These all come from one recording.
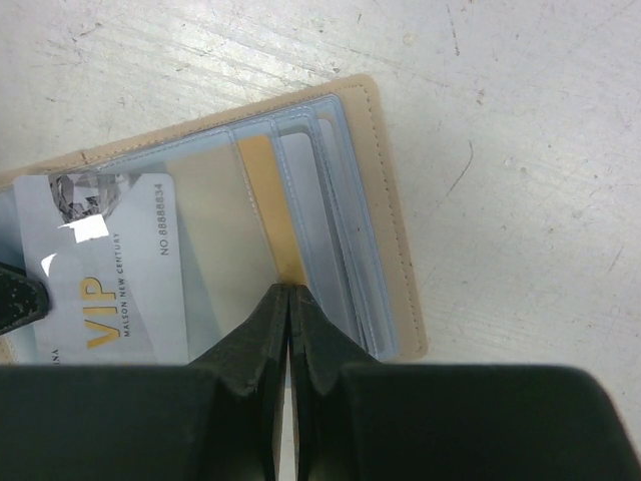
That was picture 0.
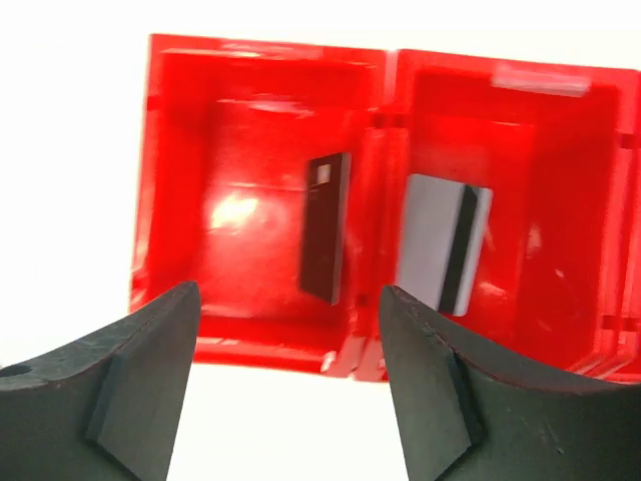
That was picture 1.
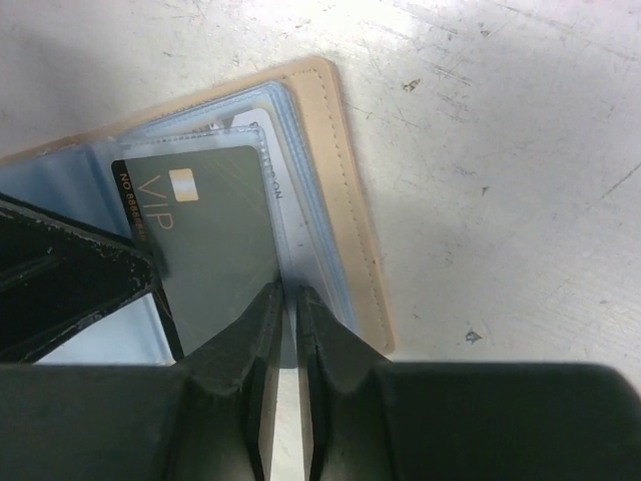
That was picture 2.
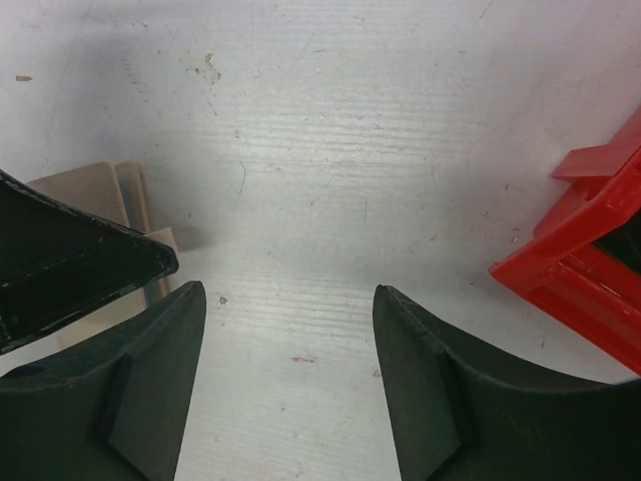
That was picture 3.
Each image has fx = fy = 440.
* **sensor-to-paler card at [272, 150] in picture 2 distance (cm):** 13
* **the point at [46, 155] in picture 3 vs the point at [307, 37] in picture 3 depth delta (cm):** 4
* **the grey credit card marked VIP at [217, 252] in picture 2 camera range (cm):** 15
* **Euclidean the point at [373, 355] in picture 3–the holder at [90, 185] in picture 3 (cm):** 18
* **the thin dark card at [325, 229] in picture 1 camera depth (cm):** 26
